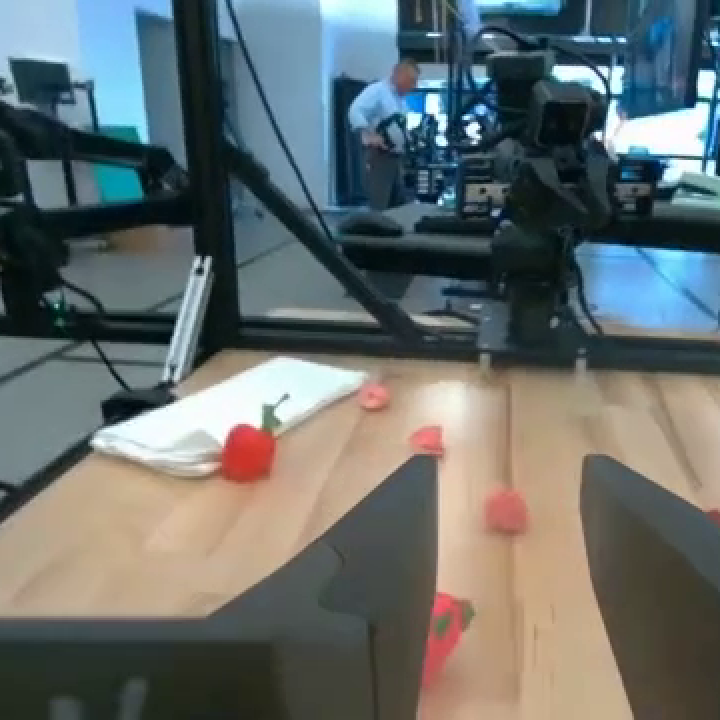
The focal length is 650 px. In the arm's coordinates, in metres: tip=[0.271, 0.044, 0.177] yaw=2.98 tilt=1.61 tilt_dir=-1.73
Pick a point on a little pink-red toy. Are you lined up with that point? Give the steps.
Little pink-red toy: at (455, 611)
Where the gripper would land if lowered straight down: below the image
Offset right in the image ≈ -0.010 m
Offset up in the image ≈ 0.159 m
Image right, in the arm's axes = (cos(yaw), sin(yaw)) = (cos(2.98), sin(2.98)) = (-0.987, 0.161)
Image up, in the arm's axes = (-sin(yaw), cos(yaw)) = (-0.161, -0.987)
Move = offset right · image right + offset up · image up = -0.010 · (-0.987, 0.161) + 0.159 · (-0.161, -0.987) = (-0.016, -0.159) m
Goal = tip + move = (0.271, 0.044) + (-0.016, -0.159) = (0.255, -0.115) m
Distance to move = √((-0.016)² + (-0.159)²) = 0.160 m
Lined up (within 0.02 m)? 0.160 ≥ 0.02, so no
